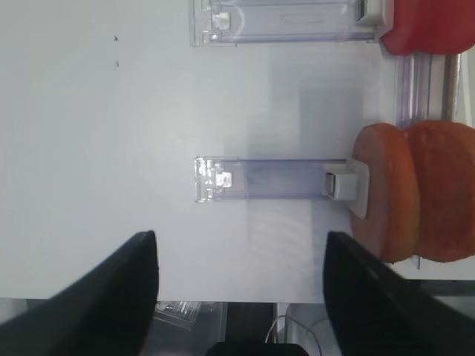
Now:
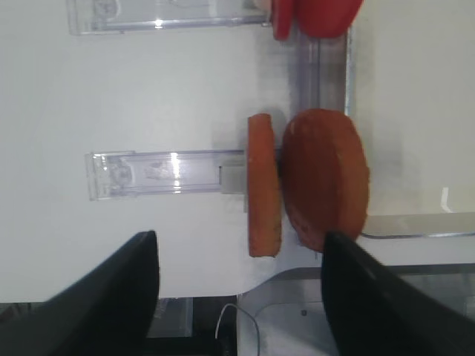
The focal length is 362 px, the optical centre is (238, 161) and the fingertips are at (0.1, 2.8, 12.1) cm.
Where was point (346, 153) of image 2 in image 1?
out of view
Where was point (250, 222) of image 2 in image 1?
[388, 225]
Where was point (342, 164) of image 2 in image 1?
out of view
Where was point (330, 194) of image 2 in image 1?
[463, 202]
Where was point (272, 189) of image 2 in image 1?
[414, 193]
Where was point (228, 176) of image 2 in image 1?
[341, 184]
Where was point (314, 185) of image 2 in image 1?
[437, 194]
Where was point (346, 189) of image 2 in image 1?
out of view
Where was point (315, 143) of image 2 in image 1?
[441, 153]
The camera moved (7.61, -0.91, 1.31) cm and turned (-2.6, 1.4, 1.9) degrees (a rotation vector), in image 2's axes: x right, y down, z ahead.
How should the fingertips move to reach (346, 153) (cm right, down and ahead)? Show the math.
In image 1: out of view, so can't triangulate
Estimated depth ≈ 20.0 cm
Right of the camera = (x - centre x) * depth / focal length = (346 - 238) * 20.0 / 362 = 6.0 cm
Down from the camera = (y - centre y) * depth / focal length = (153 - 161) * 20.0 / 362 = -0.4 cm
From the fingertips = (right, down, depth) - fingertips = (6.0, -0.4, 20.0) - (0.1, 2.8, 12.1) = (5.9, -3.2, 7.9) cm
Between the fingers? no
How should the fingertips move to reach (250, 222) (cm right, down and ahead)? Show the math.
In image 1: (388, 225)
Lens distortion: small
Without the rotation = (388, 225) rotated by (2.6, -1.4, -1.9) degrees = (379, 203)
Parallax in x = 379 - 250 = 129 px
Pixels from centre = 379 - 238 = 141 px
Depth = (focal length * move right - pixels from centre * move ahead) / parallax = (362 * 7.61 - 141 * 1.31) / 129 = (2754.82 - 184.71) / 129 = 2570.11 / 129 = 19.9 cm
Right of the camera = (x - centre x) * depth / focal length = (250 - 238) * 19.9 / 362 = 0.7 cm
Down from the camera = (y - centre y) * depth / focal length = (222 - 161) * 19.9 / 362 = 3.4 cm
From the fingertips = (right, down, depth) - fingertips = (0.7, 3.4, 19.9) - (0.1, 2.8, 12.1) = (0.6, 0.6, 7.8) cm
Between the fingers? no
